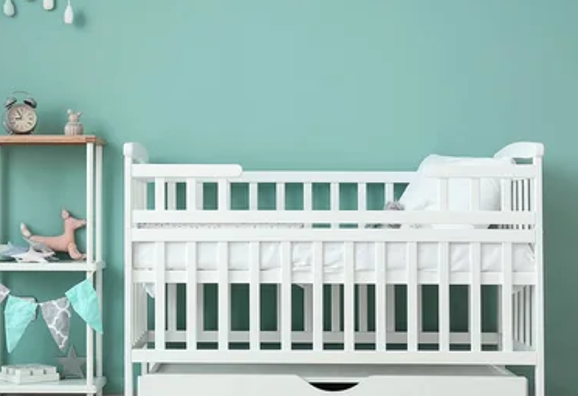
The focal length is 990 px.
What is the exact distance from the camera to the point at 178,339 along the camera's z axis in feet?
10.0

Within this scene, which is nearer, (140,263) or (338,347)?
(140,263)

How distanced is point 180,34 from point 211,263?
35.5 inches

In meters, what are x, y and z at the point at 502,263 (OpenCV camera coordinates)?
(0.57, 0.18, 2.66)

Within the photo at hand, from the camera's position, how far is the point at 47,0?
10.4ft

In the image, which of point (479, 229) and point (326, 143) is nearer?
point (479, 229)

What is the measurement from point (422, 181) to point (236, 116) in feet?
2.15

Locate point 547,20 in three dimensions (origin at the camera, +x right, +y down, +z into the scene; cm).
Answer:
(83, -57, 319)

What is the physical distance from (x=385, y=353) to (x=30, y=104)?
1331mm

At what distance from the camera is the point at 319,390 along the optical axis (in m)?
2.60

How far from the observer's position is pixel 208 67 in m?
3.20

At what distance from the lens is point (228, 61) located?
10.5 ft

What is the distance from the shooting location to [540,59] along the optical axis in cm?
319

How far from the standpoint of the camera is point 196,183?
9.28 feet

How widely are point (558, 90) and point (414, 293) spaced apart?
0.96m

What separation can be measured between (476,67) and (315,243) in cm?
94

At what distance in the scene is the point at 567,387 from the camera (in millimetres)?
3182

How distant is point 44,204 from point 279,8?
0.99 metres

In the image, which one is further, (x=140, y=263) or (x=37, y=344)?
(x=37, y=344)

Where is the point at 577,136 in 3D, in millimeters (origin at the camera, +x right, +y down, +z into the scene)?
(920, -196, 3194)

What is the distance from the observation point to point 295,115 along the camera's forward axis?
10.5 feet
